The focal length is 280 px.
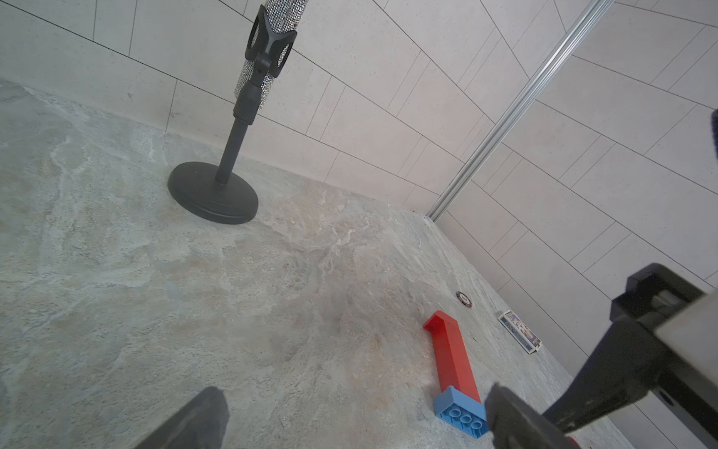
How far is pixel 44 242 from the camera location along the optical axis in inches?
8.45

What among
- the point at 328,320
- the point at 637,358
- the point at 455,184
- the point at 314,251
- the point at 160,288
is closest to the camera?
the point at 637,358

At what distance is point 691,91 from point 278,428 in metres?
0.904

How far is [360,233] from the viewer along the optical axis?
51.5cm

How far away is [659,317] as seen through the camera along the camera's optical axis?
5.23 inches

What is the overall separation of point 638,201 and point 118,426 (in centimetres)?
88.3

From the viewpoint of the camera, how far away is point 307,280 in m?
0.347

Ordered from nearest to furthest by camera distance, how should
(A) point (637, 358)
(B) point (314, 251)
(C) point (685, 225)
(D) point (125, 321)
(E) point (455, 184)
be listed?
(A) point (637, 358) → (D) point (125, 321) → (B) point (314, 251) → (C) point (685, 225) → (E) point (455, 184)

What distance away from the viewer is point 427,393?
314mm

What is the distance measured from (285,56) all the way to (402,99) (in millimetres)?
340

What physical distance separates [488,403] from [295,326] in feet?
0.745

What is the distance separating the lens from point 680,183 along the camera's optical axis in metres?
0.568

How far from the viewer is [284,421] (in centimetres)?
21.1

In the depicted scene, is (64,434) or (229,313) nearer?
(64,434)

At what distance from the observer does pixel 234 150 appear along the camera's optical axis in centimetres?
34.1

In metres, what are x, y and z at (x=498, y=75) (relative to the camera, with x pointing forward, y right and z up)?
(0.690, 0.337, 0.335)

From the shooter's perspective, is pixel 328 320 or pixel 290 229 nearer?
pixel 328 320

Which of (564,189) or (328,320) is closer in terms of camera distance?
(328,320)

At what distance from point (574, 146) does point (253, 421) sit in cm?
84.2

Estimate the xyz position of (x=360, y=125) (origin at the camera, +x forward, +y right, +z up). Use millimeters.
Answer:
(597, 1, 193)

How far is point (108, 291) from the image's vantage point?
0.213m

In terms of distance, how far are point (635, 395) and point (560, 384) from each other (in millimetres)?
505

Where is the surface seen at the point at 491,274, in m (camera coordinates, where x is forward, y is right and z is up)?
(0.780, 0.371, -0.135)
